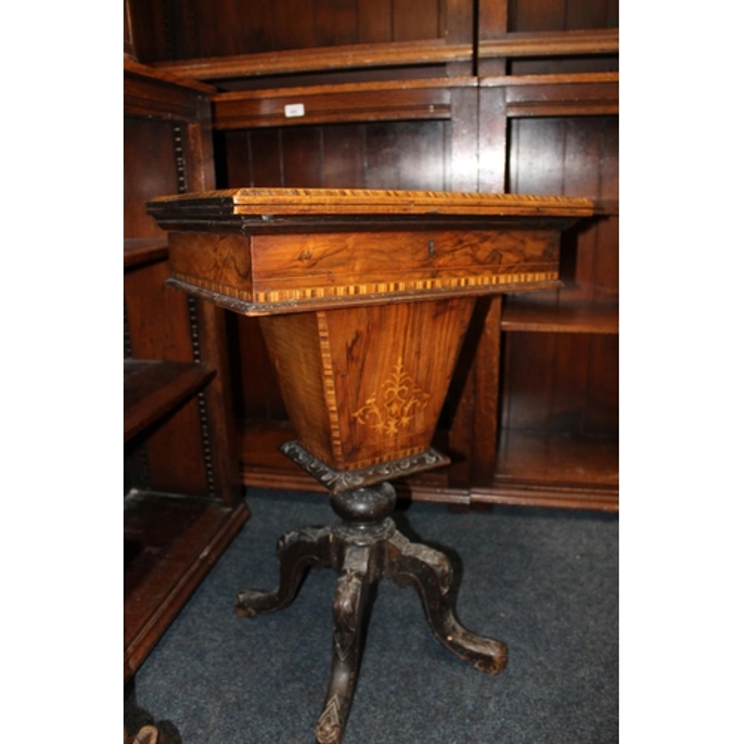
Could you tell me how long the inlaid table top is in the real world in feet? 1.7 ft
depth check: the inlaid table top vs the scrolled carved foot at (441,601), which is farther The scrolled carved foot
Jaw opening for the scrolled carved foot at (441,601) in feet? 0.2 ft
